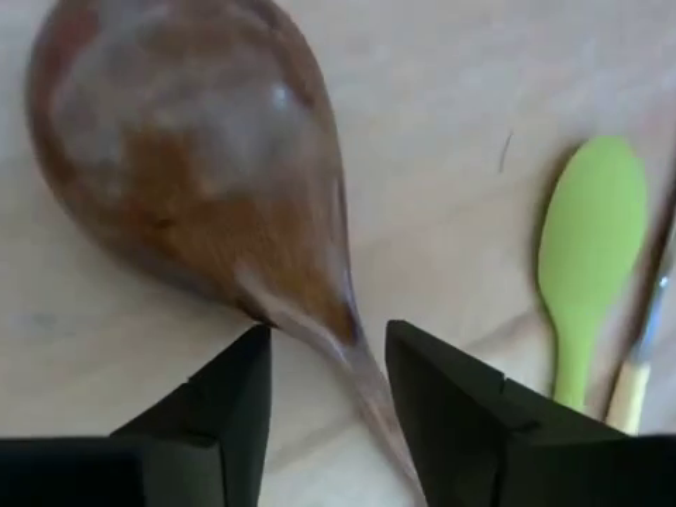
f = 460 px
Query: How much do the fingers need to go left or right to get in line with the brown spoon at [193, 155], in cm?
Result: left by 2.9cm
